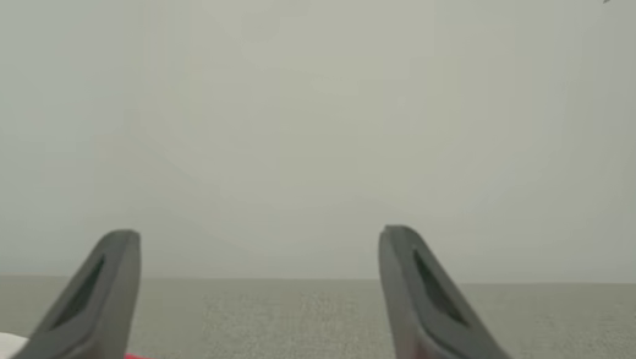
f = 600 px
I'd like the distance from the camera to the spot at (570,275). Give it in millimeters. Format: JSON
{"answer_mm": 655}

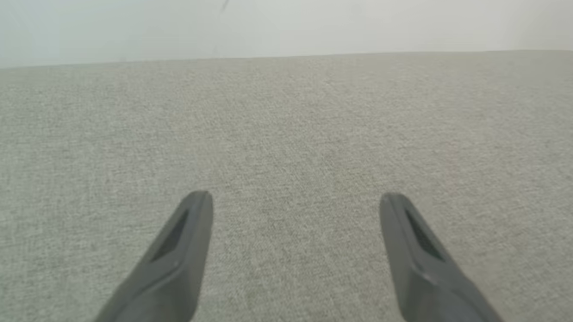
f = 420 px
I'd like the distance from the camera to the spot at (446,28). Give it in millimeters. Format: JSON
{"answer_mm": 667}

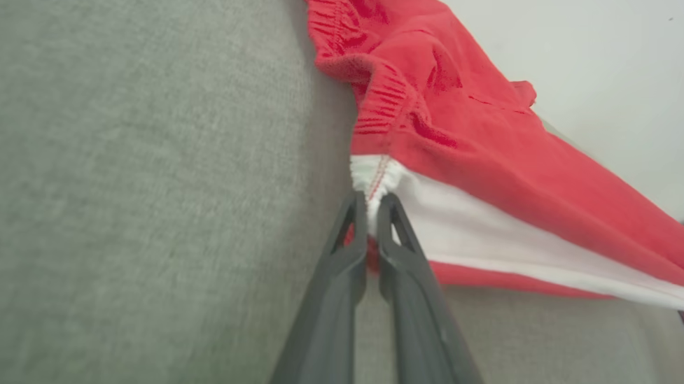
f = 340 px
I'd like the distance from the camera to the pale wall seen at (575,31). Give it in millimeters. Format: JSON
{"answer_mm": 523}

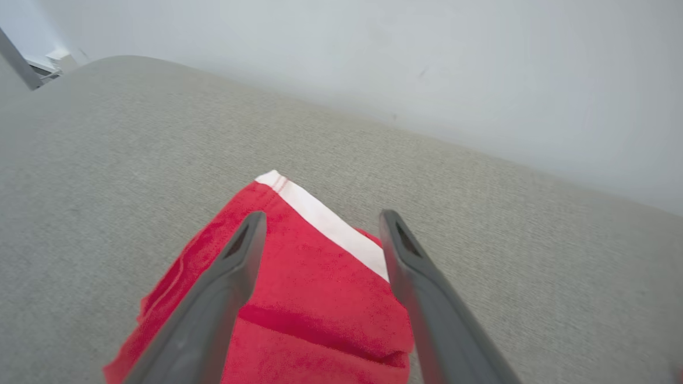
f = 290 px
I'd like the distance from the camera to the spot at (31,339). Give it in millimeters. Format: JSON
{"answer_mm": 188}

